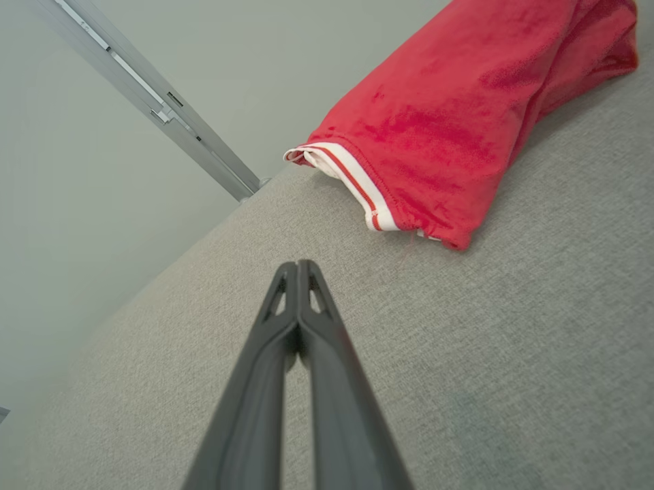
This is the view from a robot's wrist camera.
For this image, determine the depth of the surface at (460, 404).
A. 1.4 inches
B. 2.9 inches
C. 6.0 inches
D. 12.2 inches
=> C.
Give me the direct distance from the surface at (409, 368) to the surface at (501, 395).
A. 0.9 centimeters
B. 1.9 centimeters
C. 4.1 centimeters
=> C.
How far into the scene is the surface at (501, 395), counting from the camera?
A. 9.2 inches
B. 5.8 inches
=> B.
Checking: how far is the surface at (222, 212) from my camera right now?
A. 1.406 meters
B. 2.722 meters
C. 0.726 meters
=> C.
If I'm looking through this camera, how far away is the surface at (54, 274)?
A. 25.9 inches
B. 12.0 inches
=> A.
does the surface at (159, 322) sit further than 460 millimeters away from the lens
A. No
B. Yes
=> A.
